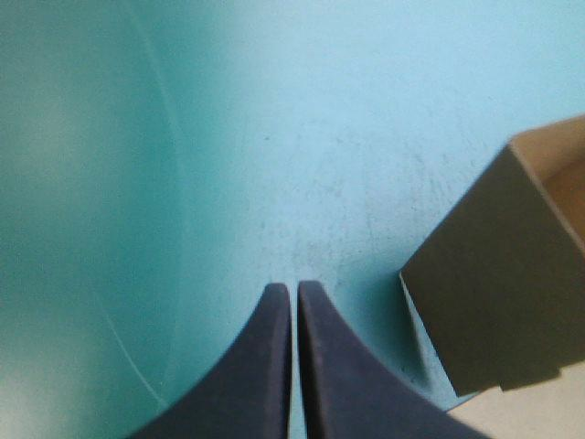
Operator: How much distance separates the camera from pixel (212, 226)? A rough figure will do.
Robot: It's about 37 centimetres away.
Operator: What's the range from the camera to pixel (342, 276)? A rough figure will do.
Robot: I'd estimate 37 centimetres.
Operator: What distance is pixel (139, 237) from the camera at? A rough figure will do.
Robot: The camera is 36 centimetres from pixel (139, 237).
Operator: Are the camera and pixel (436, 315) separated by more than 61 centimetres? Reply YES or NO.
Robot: NO.
